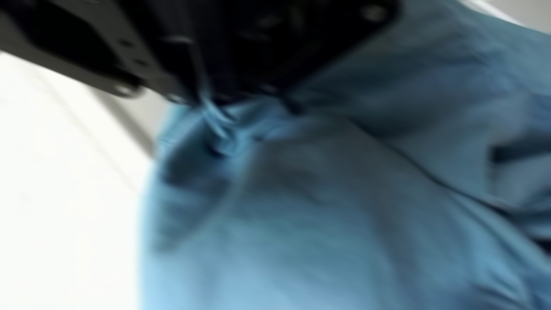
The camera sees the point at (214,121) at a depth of 125 mm.
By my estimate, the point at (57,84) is 305 mm from the camera.
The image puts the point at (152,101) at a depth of 316 mm.
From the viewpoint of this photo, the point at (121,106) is 298 mm away.
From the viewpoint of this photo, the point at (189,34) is 85 mm away.
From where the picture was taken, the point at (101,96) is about 296 mm away.
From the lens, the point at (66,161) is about 274 mm away.
